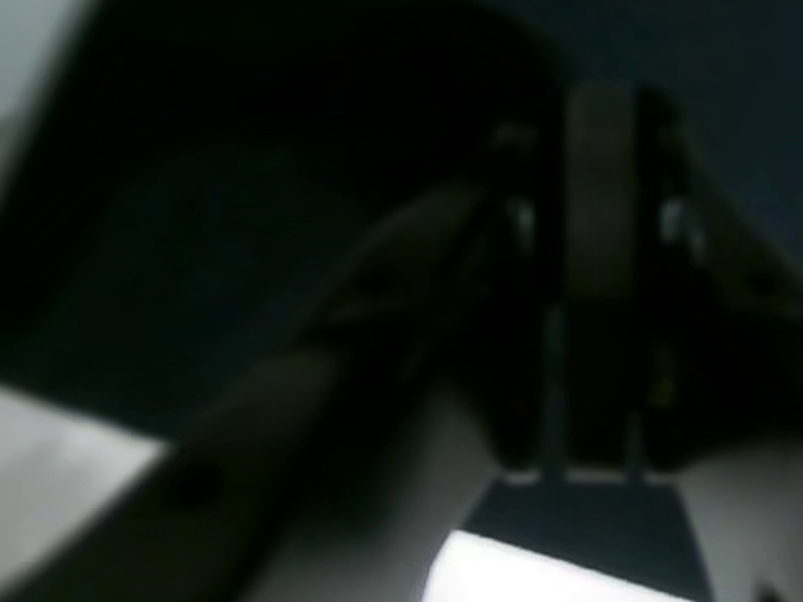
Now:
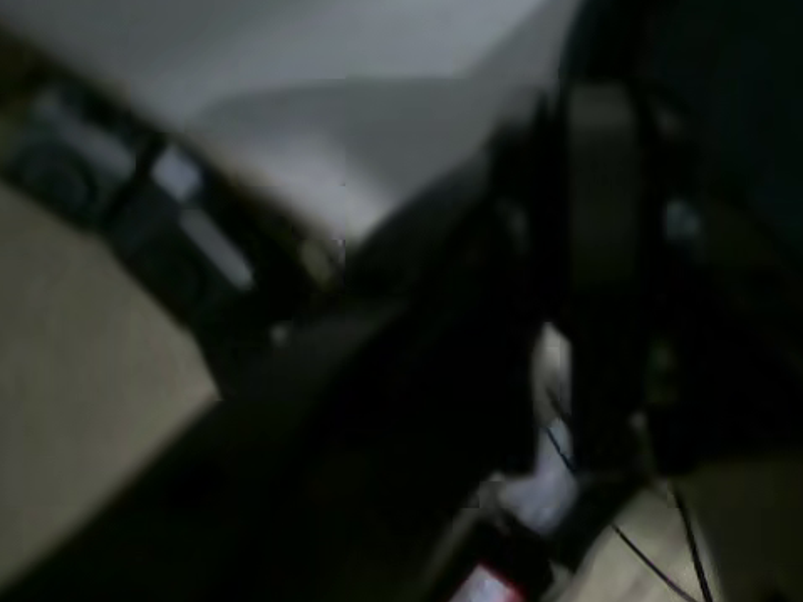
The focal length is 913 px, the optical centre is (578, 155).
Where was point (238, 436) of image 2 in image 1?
on the gripper
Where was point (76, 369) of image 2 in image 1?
out of view
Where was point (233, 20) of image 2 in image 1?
out of view
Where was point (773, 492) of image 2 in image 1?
on the gripper
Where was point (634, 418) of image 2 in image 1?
on the gripper
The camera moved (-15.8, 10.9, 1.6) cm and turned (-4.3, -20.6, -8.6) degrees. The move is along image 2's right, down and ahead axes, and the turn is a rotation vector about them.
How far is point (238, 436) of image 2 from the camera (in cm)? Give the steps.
In image 1: it moves with the camera, so can't triangulate
Depth by eye: about 6.7 cm
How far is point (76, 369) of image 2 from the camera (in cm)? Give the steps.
In image 1: out of view, so can't triangulate
Depth by eye: about 81.1 cm
